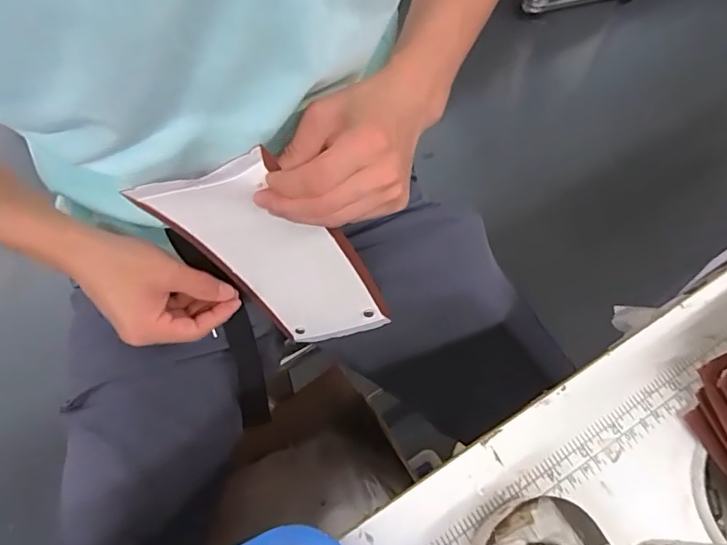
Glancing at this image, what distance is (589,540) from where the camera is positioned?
273mm

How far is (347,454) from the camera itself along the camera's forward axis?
81.4 centimetres

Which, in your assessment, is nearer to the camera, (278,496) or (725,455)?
(725,455)

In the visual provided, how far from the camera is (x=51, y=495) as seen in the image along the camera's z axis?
48.14 inches

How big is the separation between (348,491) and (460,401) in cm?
35.6

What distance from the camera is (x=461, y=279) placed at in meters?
0.525

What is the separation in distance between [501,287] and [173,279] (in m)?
0.306

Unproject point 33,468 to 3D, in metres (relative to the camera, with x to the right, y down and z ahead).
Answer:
(-0.763, 0.454, 1.252)

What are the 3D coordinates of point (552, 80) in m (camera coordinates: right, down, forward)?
(0.547, -0.555, 1.524)

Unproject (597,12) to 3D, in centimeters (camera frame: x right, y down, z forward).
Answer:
(63.4, -70.3, 142.8)

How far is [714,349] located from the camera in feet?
1.145

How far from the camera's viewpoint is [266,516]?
0.784 m

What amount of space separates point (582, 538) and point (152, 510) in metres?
0.339

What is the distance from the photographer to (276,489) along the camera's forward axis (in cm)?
80.4

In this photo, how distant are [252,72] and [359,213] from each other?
11.6 centimetres

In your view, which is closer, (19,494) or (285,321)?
(285,321)

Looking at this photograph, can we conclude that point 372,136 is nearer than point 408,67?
Yes

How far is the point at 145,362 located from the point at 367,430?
43.0 cm

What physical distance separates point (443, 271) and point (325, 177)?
241mm

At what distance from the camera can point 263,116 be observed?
351 mm

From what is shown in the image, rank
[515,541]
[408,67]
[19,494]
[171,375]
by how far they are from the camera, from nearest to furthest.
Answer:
1. [515,541]
2. [408,67]
3. [171,375]
4. [19,494]

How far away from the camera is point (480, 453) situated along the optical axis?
1.056 feet

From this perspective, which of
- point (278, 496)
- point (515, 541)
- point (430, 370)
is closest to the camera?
point (515, 541)
